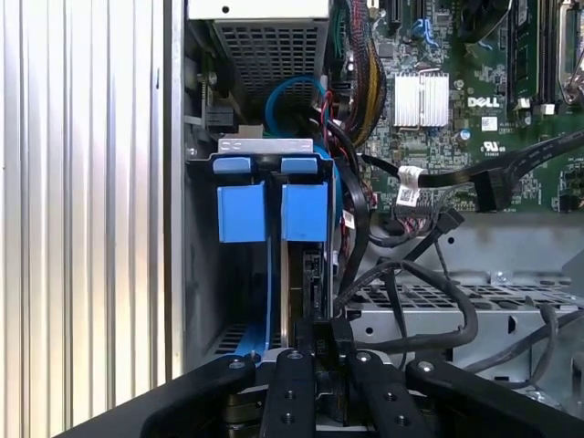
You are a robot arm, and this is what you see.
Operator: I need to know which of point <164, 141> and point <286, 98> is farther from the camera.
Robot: point <286, 98>
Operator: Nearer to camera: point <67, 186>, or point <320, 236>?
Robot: point <320, 236>
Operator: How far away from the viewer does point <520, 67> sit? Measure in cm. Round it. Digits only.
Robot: 28
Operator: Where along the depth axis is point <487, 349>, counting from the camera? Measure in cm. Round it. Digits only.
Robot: 22
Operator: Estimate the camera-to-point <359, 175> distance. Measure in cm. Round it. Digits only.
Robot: 23
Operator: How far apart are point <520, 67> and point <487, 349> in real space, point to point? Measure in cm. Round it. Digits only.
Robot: 22
